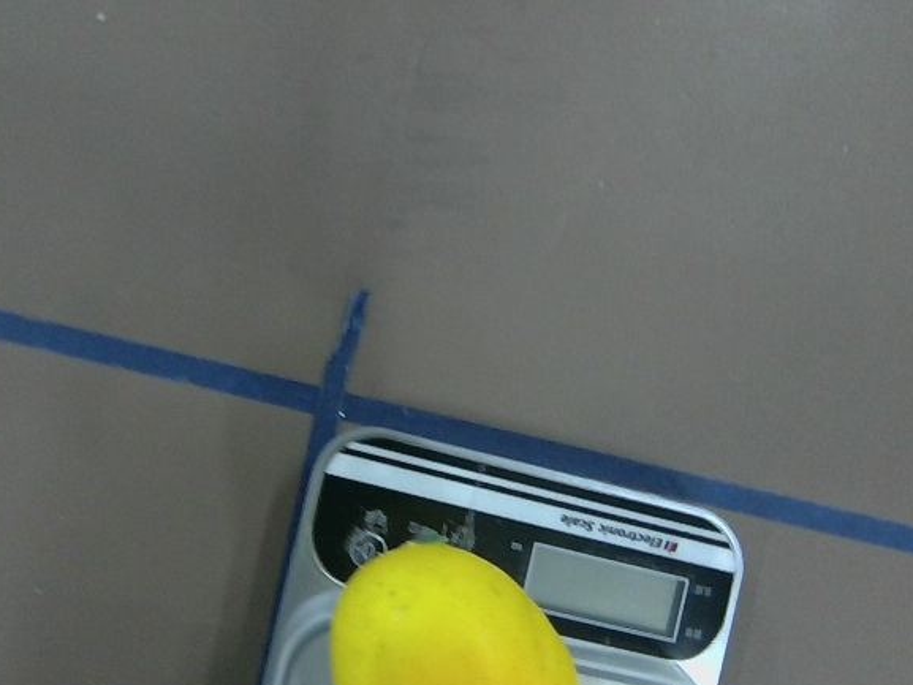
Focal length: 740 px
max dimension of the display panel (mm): 51
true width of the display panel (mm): 20
